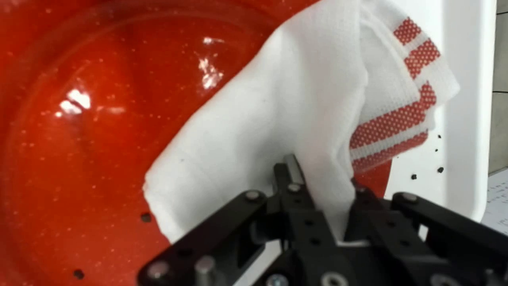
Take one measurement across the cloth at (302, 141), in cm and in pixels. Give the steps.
Physical span ≈ 8.1 cm
Edges: (235, 76), (354, 192)
Apparent span = √((354 − 235)² + (192 − 76)²) = 166 px
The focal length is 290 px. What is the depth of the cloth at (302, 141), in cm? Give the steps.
Distance = focal length × physical span / apparent span = 290 × 8.1 / 166 = 14.2 cm
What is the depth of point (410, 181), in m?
0.246
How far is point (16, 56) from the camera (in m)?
0.118
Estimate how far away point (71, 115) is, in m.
0.137
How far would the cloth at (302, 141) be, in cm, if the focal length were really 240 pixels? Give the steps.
Distance = focal length × physical span / apparent span = 240 × 8.1 / 166 = 11.7 cm
